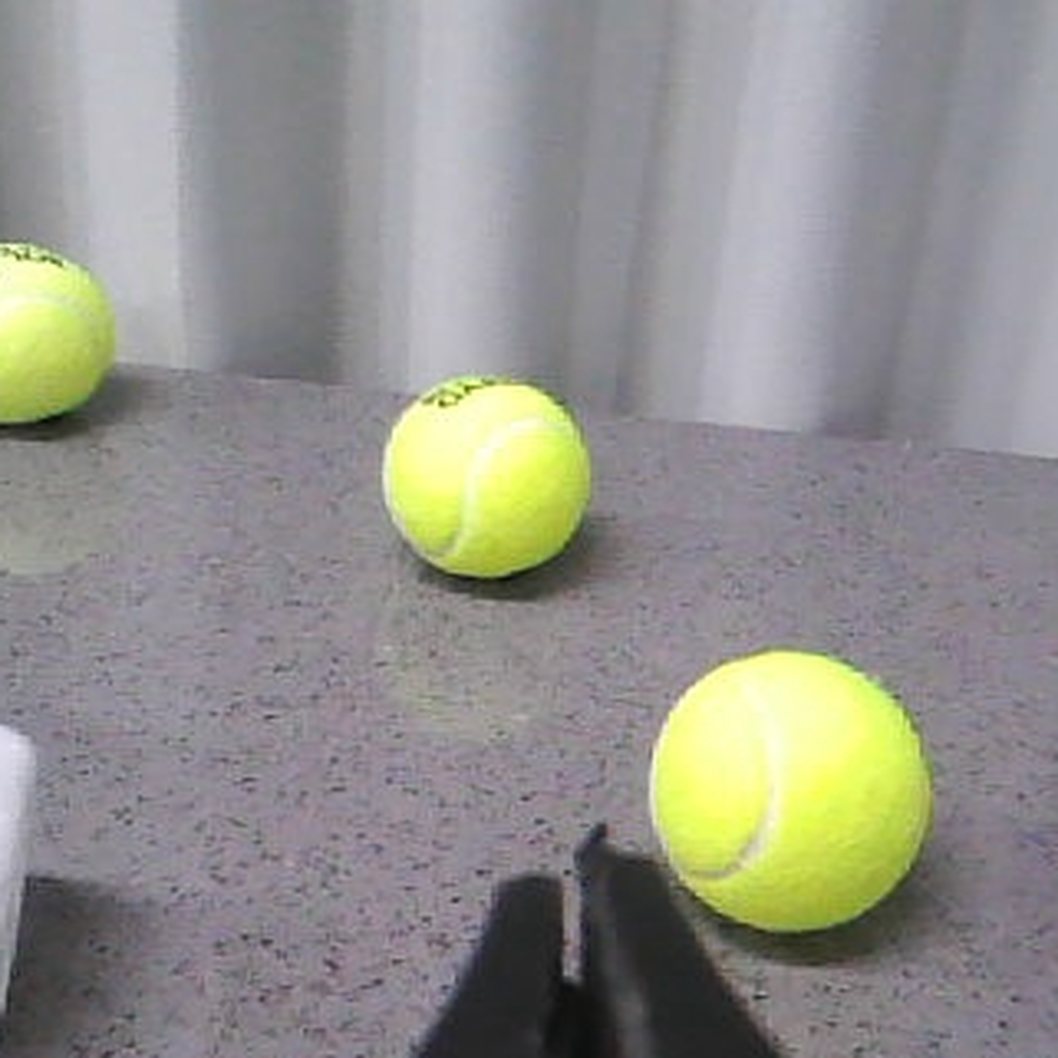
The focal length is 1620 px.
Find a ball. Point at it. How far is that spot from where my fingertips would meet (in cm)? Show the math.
Where the fingertips would meet: pixel (595, 987), depth ≈ 11.7 cm
Ball: pixel (786, 763), depth ≈ 37.0 cm
Ahead = object depth - fingertip depth = 37.0 - 11.7 = 25.3 cm
Right of the fingertips ≈ 5.0 cm
Down from the fingertips ≈ 1.8 cm
Straight-line distance = √(ahead² + right² + down²) = √(25.3² + 5.0² + 1.8²) = 25.9 cm
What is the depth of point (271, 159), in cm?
66.0
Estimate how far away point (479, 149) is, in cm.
63.8
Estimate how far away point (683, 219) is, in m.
0.666
